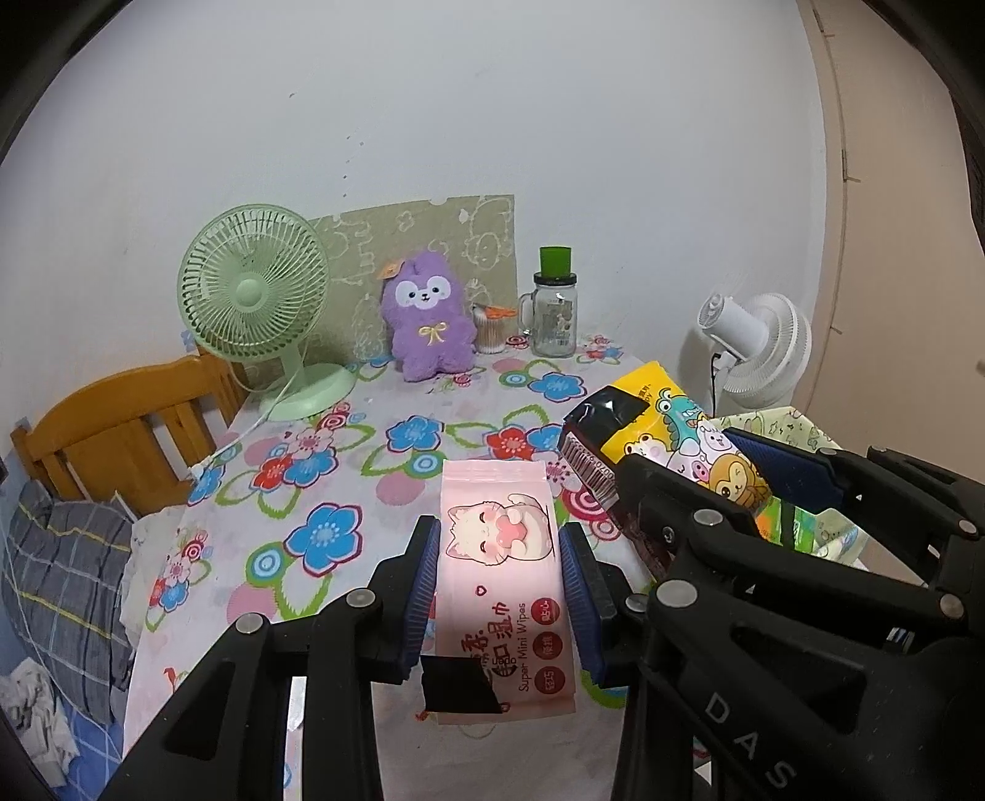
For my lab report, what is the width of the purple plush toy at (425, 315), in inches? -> 4.7 inches
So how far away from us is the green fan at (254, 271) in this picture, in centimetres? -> 36.2 centimetres
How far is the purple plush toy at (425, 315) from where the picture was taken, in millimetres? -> 565 millimetres
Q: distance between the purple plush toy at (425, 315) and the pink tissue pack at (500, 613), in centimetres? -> 53.0 centimetres
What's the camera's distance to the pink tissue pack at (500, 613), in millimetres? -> 101 millimetres
